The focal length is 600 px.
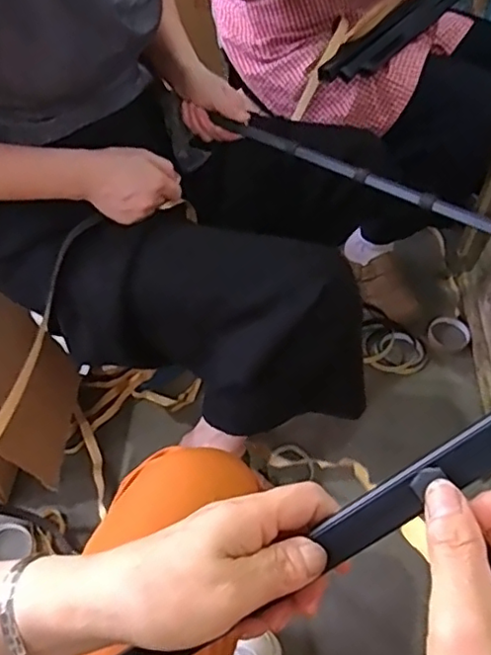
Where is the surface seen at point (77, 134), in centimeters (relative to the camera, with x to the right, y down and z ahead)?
(-18.5, -21.2, 67.5)

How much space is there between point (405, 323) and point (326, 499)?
0.943 metres

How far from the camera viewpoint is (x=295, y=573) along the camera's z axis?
0.267 m

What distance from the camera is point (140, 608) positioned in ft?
0.814

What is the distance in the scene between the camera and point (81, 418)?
1029 millimetres

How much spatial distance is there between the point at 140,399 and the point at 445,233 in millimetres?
745

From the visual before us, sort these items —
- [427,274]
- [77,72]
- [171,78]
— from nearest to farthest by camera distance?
[77,72] → [171,78] → [427,274]

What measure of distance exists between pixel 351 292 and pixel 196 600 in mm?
448

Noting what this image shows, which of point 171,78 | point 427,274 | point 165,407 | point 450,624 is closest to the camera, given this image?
point 450,624

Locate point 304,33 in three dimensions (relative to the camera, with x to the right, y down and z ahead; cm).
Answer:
(10.1, -49.8, 103.0)

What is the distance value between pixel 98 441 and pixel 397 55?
81.2cm

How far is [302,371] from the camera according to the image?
2.328 ft

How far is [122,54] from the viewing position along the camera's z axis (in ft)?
2.108

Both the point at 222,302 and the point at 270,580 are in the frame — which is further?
the point at 222,302

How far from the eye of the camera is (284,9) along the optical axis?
3.397 ft

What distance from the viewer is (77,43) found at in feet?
1.897

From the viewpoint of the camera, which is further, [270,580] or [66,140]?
[66,140]

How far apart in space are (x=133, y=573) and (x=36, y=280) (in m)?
0.546

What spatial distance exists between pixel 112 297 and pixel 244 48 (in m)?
0.614

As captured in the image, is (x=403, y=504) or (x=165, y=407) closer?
(x=403, y=504)

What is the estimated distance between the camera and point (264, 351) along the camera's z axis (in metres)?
0.678

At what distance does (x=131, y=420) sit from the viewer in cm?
105.7

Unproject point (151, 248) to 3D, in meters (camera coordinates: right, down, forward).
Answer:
(-0.106, -0.089, 0.685)
